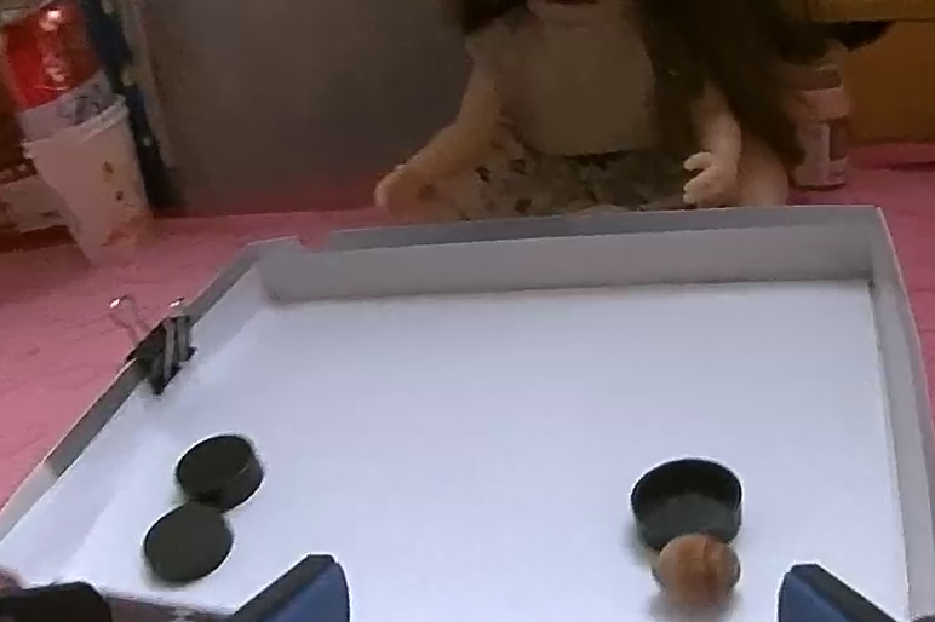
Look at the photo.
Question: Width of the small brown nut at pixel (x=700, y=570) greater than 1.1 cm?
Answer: Yes.

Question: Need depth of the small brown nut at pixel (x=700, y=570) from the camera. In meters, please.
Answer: The small brown nut at pixel (x=700, y=570) sits about 0.242 m away.

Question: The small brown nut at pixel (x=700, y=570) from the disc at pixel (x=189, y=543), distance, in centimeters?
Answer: About 17.4 cm apart.

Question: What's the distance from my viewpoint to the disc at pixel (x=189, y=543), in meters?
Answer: It's about 0.288 m away.

